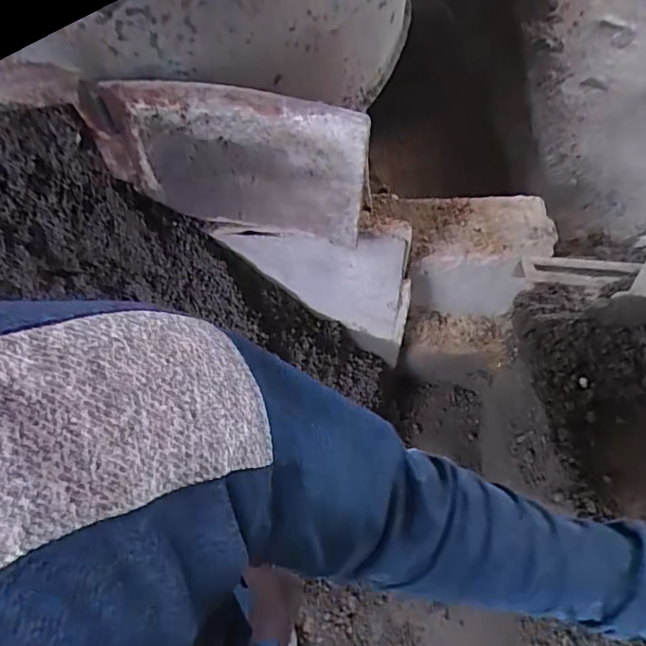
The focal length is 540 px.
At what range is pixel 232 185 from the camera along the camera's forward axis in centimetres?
88.3

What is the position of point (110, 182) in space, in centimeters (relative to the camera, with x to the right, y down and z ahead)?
(-35.5, -23.5, 89.3)

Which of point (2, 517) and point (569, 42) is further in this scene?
point (569, 42)

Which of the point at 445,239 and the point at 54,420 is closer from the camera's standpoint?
the point at 54,420

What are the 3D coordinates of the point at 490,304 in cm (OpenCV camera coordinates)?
(39.1, -4.3, 124.8)

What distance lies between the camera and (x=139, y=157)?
84.7 cm

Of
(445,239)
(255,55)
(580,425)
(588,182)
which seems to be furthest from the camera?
(588,182)

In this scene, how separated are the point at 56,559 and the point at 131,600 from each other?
3.5 centimetres

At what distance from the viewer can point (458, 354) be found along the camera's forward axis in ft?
4.282

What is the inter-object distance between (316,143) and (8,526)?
686mm

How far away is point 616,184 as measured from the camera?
146.8cm

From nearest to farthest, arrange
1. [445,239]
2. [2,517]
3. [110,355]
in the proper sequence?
[2,517] < [110,355] < [445,239]

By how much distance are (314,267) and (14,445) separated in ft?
2.972

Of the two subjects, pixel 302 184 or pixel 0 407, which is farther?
pixel 302 184

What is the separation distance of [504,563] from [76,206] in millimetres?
823

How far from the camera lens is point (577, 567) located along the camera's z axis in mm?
395

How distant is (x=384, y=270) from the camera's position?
1063 mm

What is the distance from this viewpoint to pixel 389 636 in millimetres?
1174

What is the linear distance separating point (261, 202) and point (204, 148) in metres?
0.138

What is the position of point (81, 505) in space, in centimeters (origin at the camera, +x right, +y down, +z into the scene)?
(-7.8, 5.9, 17.4)

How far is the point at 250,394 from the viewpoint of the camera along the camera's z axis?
0.745 ft

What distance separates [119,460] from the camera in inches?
7.02

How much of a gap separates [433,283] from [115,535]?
1.078 metres
